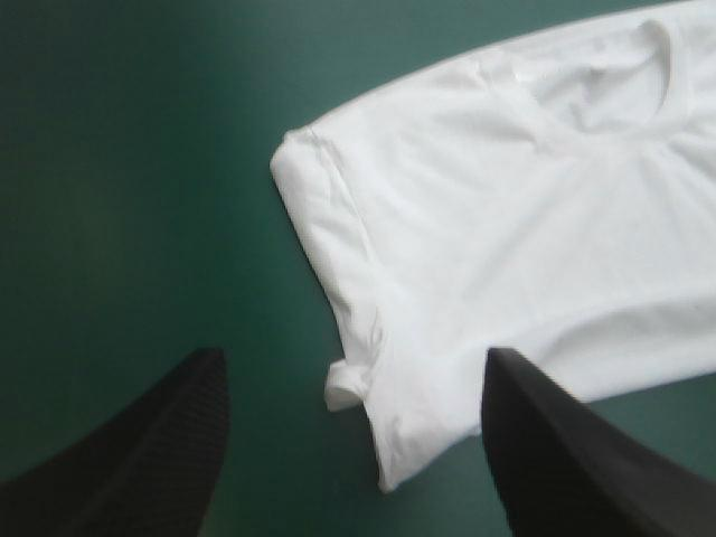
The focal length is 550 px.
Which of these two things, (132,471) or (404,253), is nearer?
(132,471)

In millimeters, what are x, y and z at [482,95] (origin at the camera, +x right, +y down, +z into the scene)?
(108, -122, 466)

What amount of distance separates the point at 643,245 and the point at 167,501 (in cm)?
40.5

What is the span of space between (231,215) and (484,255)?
19.6cm

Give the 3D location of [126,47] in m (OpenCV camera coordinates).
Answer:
(-0.204, -0.175, 0.503)

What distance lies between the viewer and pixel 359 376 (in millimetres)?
344

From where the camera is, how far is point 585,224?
41.6 cm

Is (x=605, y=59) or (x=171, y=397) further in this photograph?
(x=605, y=59)

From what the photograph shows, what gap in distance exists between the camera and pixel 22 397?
0.38 metres

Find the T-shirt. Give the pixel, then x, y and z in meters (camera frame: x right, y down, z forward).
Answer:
[503,224], at (0.113, -0.013, 0.417)

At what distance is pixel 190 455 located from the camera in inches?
3.79

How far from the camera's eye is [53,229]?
0.43m

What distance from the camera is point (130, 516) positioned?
72 mm

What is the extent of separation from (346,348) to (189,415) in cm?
27.9

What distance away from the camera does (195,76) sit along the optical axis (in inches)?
19.24

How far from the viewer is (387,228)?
414 millimetres

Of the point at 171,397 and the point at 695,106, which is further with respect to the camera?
the point at 695,106

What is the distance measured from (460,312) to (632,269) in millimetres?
130
